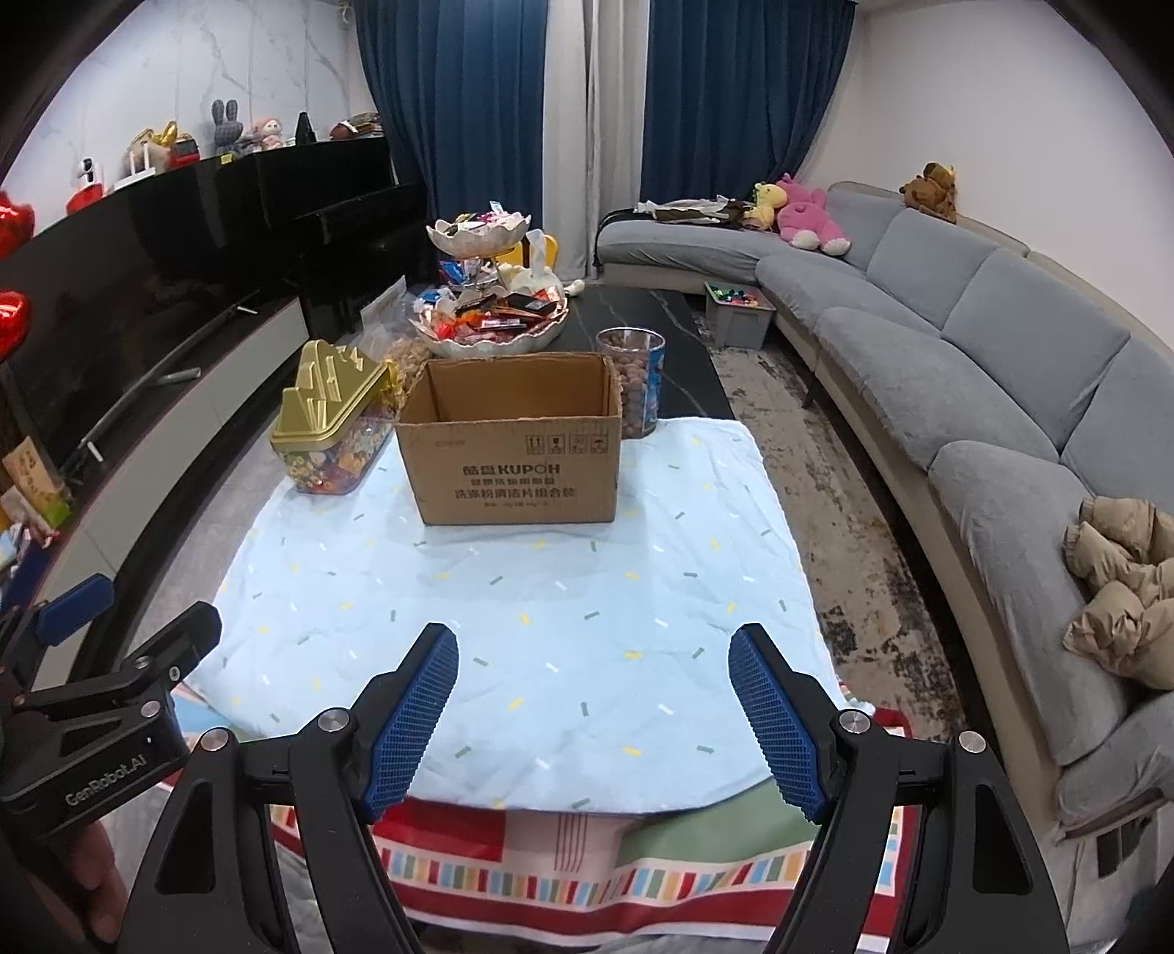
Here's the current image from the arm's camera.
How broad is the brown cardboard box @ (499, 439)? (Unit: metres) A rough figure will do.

Approx. 0.23m

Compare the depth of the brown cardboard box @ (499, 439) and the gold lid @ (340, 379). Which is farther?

The gold lid

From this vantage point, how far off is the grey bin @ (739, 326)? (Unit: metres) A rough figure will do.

Approx. 1.74m

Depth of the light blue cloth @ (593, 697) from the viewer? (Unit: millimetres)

Approx. 379mm

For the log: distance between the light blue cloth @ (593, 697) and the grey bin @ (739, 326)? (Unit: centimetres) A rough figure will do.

Approx. 176cm

